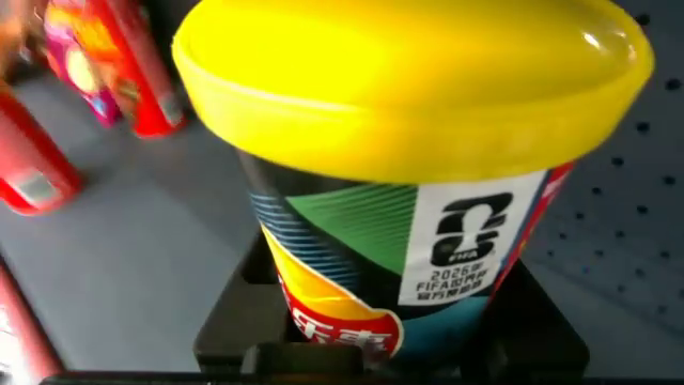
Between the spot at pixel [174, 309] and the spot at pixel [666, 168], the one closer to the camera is the spot at pixel [666, 168].
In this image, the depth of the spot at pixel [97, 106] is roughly 0.438 m.
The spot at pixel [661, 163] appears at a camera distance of 0.209 m.
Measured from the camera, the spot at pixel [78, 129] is 0.449 m away.
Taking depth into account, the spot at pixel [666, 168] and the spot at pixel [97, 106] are 0.556 m apart.
